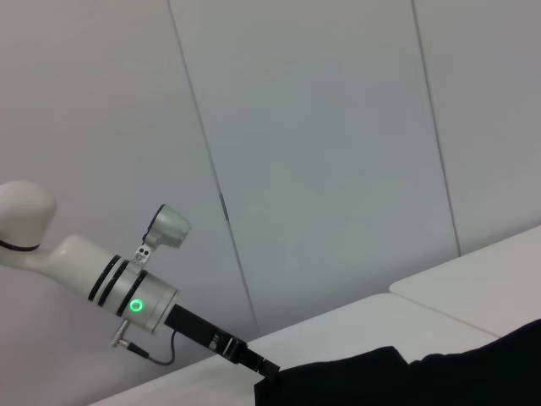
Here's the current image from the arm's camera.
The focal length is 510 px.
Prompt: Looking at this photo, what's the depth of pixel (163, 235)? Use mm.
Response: 546 millimeters, roughly.

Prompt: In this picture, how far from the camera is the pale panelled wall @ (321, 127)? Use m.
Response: Somewhere near 0.838 meters.

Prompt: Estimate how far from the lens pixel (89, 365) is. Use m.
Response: The depth is 0.775 meters.

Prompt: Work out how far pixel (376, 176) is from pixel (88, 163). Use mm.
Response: About 463 millimeters.

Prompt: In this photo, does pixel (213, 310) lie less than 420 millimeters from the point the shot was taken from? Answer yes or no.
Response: no

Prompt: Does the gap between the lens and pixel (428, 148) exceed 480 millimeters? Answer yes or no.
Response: yes

